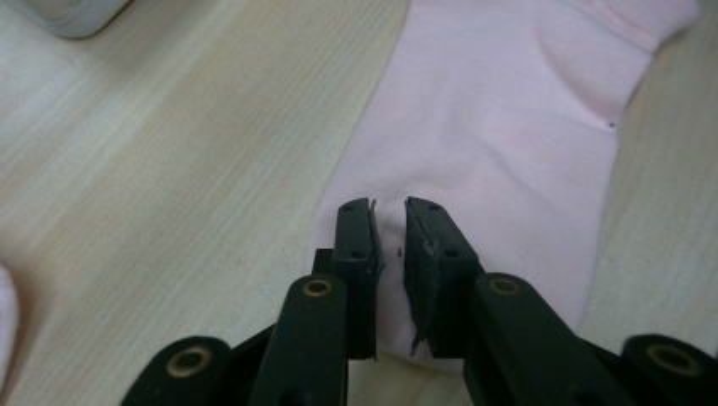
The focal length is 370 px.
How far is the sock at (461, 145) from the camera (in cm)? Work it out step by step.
True size ≈ 8.2 cm
Endpoints: (366, 110), (604, 200)
Size in pixels = √((604 - 366)² + (200 - 110)²) = 254 px
Distance = focal length · true size / size in pixels = 370 · 8.2 / 254 = 11.9 cm
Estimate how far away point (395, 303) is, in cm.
9.1
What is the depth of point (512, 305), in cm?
6.2
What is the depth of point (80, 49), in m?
0.146
